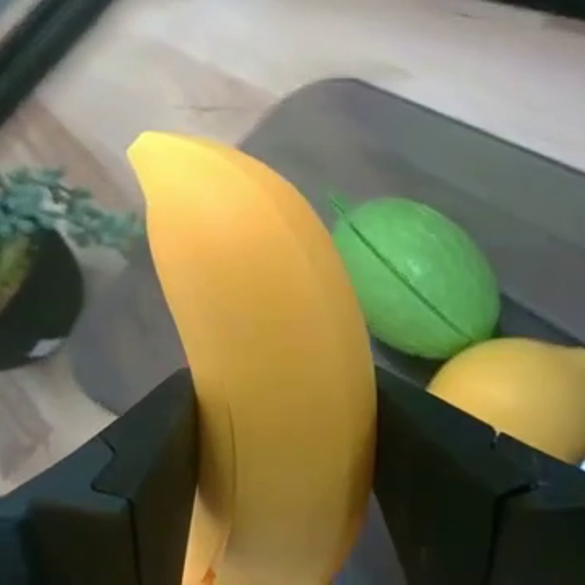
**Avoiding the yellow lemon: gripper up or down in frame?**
up

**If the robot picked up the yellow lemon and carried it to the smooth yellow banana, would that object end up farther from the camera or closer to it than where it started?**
closer

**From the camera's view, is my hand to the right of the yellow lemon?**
no

